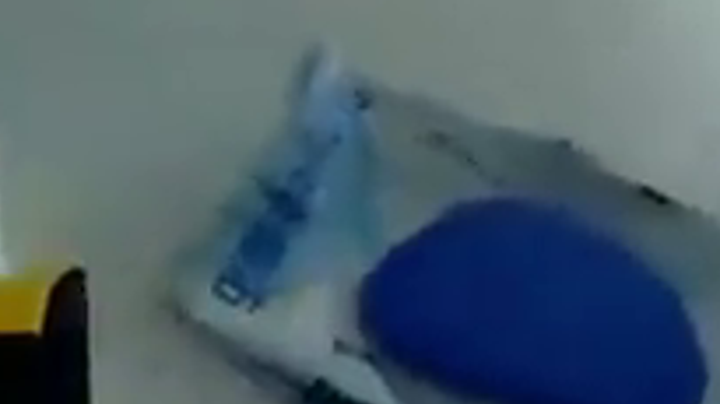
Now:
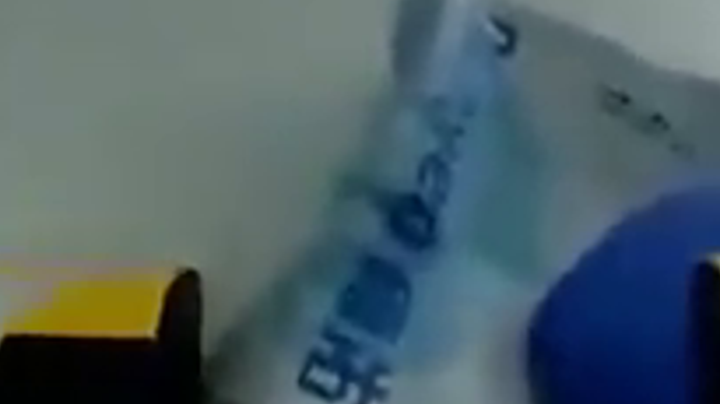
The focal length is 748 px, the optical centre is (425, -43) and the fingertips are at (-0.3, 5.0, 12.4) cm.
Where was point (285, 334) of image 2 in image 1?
[206, 260]
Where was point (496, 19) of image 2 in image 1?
[357, 89]
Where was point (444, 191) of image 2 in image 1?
[311, 188]
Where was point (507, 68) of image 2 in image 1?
[365, 117]
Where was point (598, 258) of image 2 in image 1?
[419, 239]
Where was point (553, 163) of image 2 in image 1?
[390, 177]
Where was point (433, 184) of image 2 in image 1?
[300, 185]
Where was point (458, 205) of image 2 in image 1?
[323, 196]
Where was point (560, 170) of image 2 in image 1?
[394, 182]
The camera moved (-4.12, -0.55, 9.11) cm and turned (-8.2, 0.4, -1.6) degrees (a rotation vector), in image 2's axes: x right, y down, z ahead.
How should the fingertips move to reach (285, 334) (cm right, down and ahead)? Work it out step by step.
Match in image 1: (206, 260)
Lens distortion: large, but it has little effect on this depth
With the camera's turn undone = (206, 260) rotated by (8.2, -0.4, 1.6) degrees = (204, 136)
Shift in y = 136 - 334 = -198 px
Pixels from centre = 136 - (-43) = 179 px
Depth = (focal length × move down - pixels from centre × move ahead) / shift = (748 × (-0.55) - 179 × 9.11) / (-198) = (-411.4 - 1630.69) / (-198) = -2042.09 / (-198) = 10.3 cm
Right of the camera ≈ -2.2 cm
Down from the camera ≈ 5.8 cm
From the fingertips = (right, down, depth) - fingertips = (-2.2, 5.8, 10.3) - (-0.3, 5.0, 12.4) = (-1.9, 0.8, -2.1) cm
Between the fingers? yes
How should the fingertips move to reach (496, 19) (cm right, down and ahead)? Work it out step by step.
Match in image 1: (357, 89)
Lens distortion: small
With the camera's turn undone = (357, 89) rotated by (8.2, -0.4, 1.6) degrees = (351, -21)
Shift in x = 351 - 496 = -145 px
Pixels from centre = 351 - 425 = -74 px
Depth = (focal length × move right - pixels from centre × move ahead) / shift = (748 × (-4.12) - (-74) × 9.11) / (-145) = (-3081.76 - (-674.14)) / (-145) = -2407.62 / (-145) = 16.6 cm
Right of the camera = (x - centre x) × depth / focal length = (496 - 425) × 16.6 / 748 = 1.6 cm
Down from the camera = (y - centre y) × depth / focal length = (19 - (-43)) × 16.6 / 748 = 1.4 cm
From the fingertips = (right, down, depth) - fingertips = (1.6, 1.4, 16.6) - (-0.3, 5.0, 12.4) = (1.9, -3.6, 4.2) cm
Between the fingers? no
